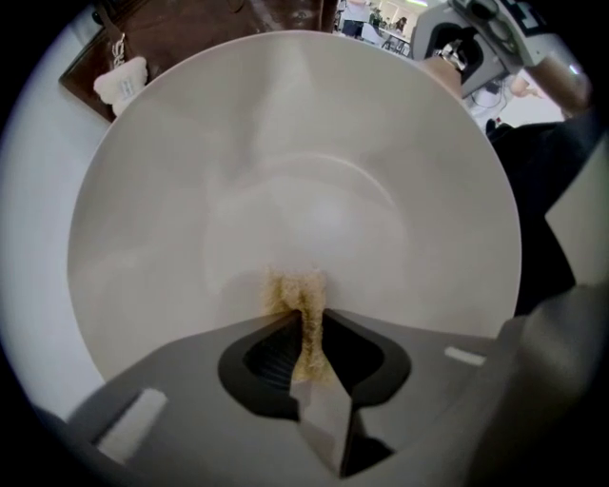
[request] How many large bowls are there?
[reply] There is one large bowl.
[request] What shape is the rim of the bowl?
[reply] The rim is round.
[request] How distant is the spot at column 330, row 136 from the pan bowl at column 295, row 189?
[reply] 6.3 cm
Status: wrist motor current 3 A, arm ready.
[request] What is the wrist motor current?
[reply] The wrist motor current is 3 A.
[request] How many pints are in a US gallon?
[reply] 8 pints
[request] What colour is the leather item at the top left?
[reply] Dark brown
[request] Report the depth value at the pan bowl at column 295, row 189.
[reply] 12.5 cm
